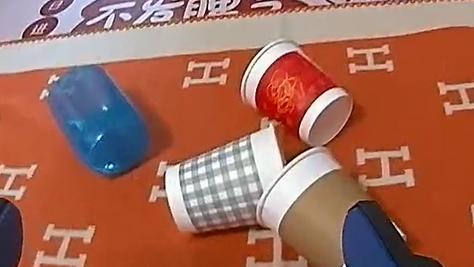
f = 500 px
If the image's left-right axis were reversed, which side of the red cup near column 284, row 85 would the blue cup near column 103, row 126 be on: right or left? Right.
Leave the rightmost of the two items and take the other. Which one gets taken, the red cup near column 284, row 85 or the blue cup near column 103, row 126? The blue cup.
